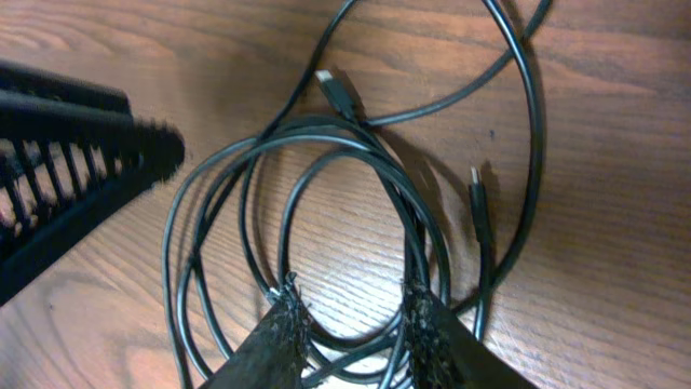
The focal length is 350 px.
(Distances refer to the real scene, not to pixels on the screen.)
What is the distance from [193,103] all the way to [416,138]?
16.5cm

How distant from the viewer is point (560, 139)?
14.7 centimetres

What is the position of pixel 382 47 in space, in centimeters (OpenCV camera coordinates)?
(2.2, -7.9, 18.9)

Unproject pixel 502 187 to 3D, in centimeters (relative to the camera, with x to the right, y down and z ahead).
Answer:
(7.1, -0.2, 15.4)

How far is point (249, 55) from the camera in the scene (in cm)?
23.1

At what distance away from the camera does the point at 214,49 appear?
0.808 ft

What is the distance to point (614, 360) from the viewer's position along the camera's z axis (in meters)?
0.130

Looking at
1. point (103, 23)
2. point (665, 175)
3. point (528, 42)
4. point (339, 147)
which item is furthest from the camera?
point (103, 23)

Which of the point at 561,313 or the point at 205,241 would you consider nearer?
the point at 561,313

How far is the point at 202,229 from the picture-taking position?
0.745 ft

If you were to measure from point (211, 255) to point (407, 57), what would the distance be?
166 millimetres

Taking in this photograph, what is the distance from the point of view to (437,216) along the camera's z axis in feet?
0.540

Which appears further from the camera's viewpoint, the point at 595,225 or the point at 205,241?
the point at 205,241

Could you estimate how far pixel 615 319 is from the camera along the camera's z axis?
0.131 meters

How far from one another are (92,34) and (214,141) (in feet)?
0.665

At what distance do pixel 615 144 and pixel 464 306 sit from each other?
0.295 ft

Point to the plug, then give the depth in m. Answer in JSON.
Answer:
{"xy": [337, 93], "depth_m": 0.192}

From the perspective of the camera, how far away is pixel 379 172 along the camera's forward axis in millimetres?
168
